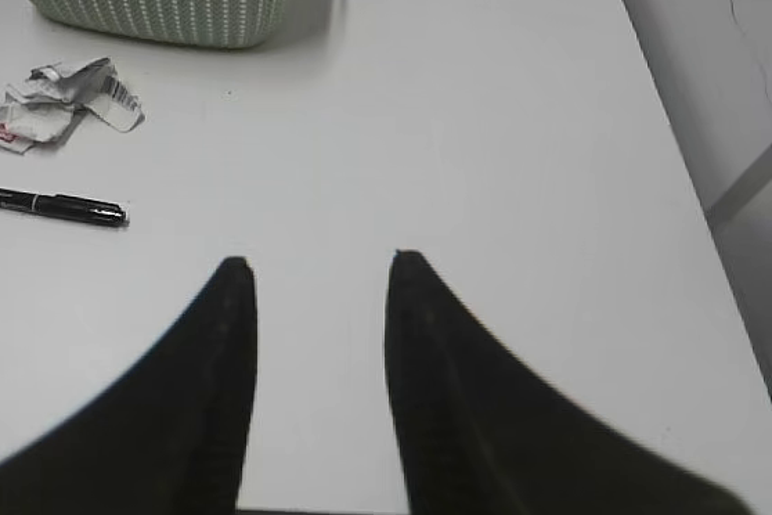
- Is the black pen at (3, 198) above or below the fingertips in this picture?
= Above
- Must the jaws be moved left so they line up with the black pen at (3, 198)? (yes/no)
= Yes
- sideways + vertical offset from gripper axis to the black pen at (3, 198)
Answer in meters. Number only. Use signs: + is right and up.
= -0.173, -0.098
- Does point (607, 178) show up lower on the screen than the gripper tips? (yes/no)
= No
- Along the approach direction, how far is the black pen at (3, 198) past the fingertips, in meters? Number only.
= 0.239
